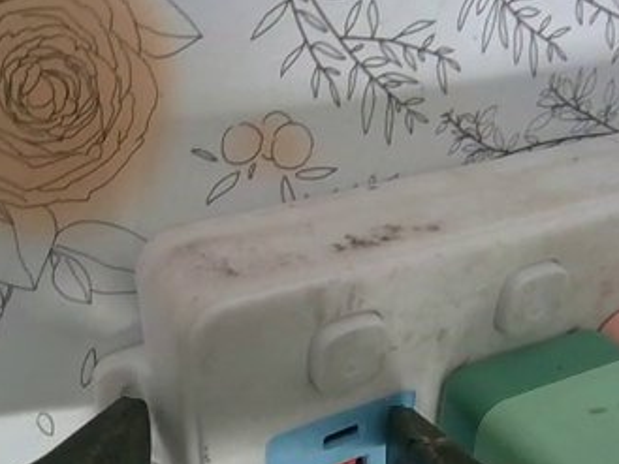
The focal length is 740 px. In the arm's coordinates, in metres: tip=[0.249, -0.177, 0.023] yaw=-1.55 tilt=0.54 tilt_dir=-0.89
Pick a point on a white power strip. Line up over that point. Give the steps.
White power strip: pixel (473, 258)
Spot straight below the gripper: (264, 417)
Error right in the image ~ 0.036 m
Error up in the image ~ 0.034 m
Image right, in the arm's axes = (cos(yaw), sin(yaw)) = (cos(-1.55), sin(-1.55)) = (0.021, -1.000)
Image up, in the arm's axes = (-sin(yaw), cos(yaw)) = (1.000, 0.021)
Move = error right * image right + error up * image up = 0.036 * (0.021, -1.000) + 0.034 * (1.000, 0.021) = (0.035, -0.035) m
Goal = tip + move = (0.249, -0.177) + (0.035, -0.035) = (0.284, -0.212) m
Distance to move = sqrt(0.035**2 + (-0.035)**2) = 0.049 m
Lined up before the move (within 0.02 m)? 0.049 >= 0.02, so no
